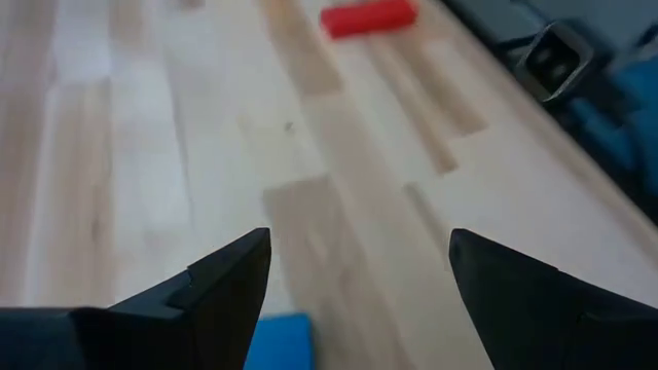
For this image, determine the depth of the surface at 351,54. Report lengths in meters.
Roughly 0.294 m.
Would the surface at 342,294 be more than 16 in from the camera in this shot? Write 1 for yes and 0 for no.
0
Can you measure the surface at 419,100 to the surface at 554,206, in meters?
That's roughly 0.122 m.
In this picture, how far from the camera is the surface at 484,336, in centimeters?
8.7 cm or so.
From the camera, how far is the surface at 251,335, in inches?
The surface at 251,335 sits about 3.5 in away.
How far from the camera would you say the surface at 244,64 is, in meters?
The depth is 0.280 m.
